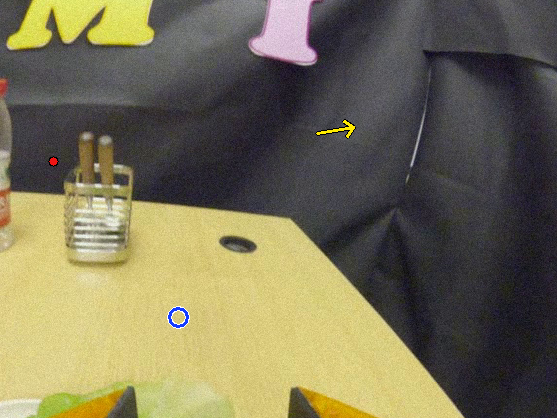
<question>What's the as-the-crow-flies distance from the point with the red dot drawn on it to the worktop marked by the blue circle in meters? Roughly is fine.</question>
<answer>About 0.54 m.</answer>
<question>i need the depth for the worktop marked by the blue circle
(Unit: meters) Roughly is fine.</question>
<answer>About 0.28 m.</answer>
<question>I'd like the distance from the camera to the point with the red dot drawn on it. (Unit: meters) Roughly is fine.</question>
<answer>About 0.55 m.</answer>
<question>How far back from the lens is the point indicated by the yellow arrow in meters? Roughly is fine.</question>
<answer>About 0.77 m.</answer>
